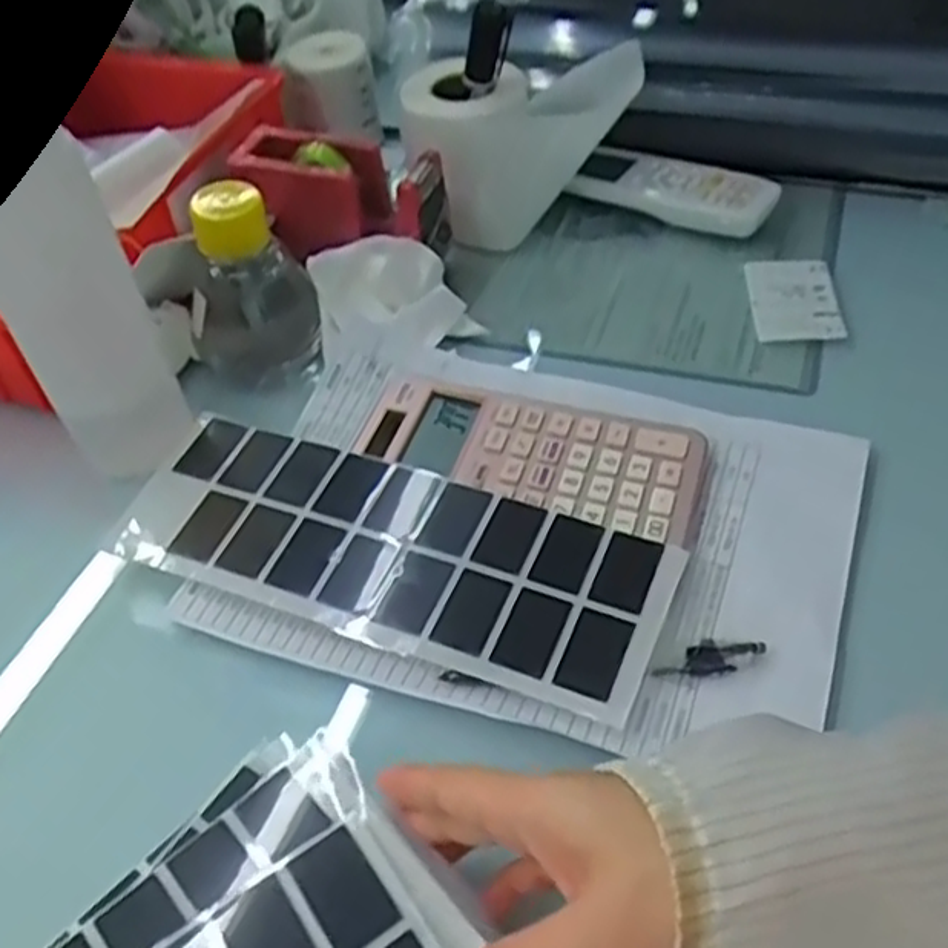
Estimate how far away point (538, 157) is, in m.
0.611
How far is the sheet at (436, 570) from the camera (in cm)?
45.6
